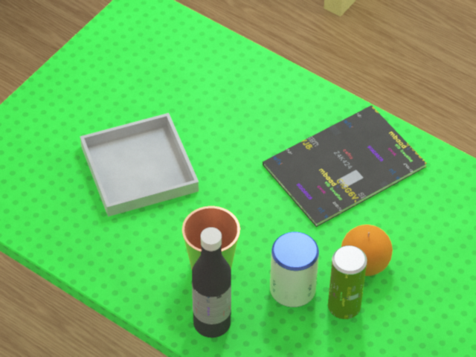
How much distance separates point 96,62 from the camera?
272.3 centimetres

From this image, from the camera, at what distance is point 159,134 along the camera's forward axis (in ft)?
8.579

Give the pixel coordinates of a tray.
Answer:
(139,164)

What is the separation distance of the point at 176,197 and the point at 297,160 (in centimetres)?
21.8

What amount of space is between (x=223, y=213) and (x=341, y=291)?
0.741 ft

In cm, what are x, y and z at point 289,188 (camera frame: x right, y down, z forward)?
(8.7, 1.7, 253.5)

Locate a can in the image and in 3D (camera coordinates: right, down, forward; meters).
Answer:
[346,282], at (0.166, 0.158, 2.300)

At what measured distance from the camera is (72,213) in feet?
8.244

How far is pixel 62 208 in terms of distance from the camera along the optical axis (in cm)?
251.8

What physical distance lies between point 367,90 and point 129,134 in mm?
1418

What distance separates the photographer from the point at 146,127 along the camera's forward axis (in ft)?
8.583

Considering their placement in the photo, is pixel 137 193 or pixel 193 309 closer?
pixel 193 309

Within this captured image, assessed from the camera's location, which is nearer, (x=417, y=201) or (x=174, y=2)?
(x=417, y=201)

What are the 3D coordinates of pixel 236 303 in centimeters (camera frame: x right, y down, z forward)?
(-0.3, 19.9, 240.4)

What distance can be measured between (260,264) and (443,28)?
1778 mm

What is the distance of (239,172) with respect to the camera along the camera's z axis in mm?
2568

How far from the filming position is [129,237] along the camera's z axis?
248.2 centimetres

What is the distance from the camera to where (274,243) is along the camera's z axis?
7.686ft

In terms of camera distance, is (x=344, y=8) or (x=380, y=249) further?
(x=344, y=8)
